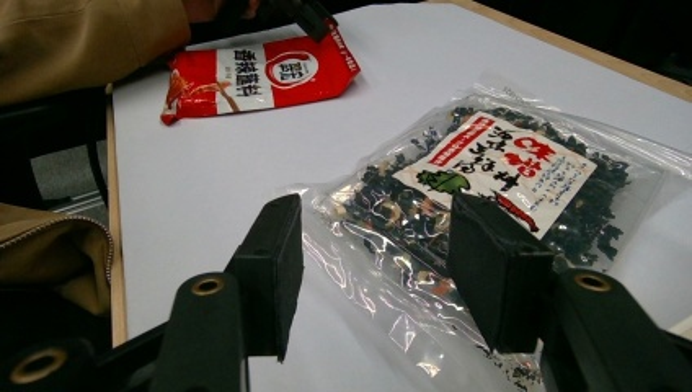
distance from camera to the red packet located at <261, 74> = 41.7 cm.
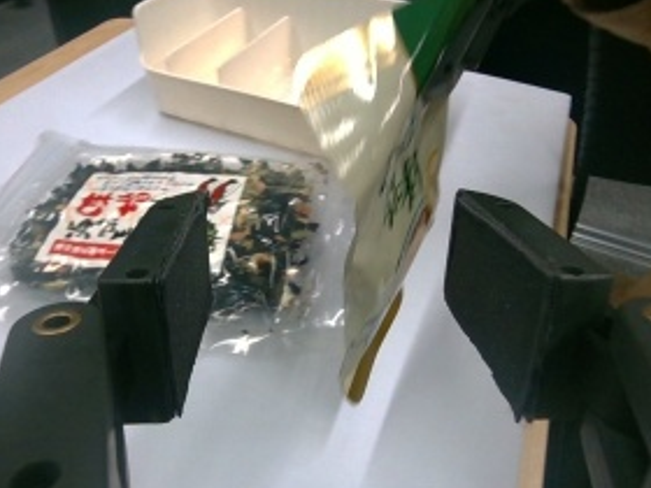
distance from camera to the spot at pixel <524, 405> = 8.6 cm.
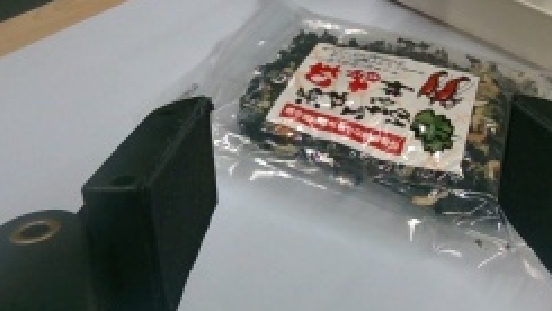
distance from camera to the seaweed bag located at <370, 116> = 30.4 cm.
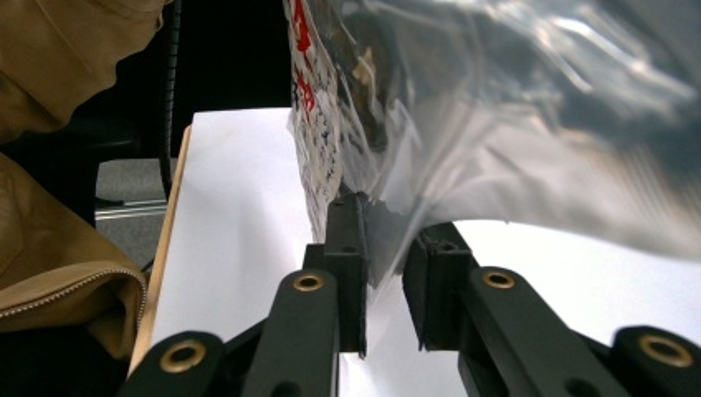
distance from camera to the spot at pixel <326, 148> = 14.2 cm.
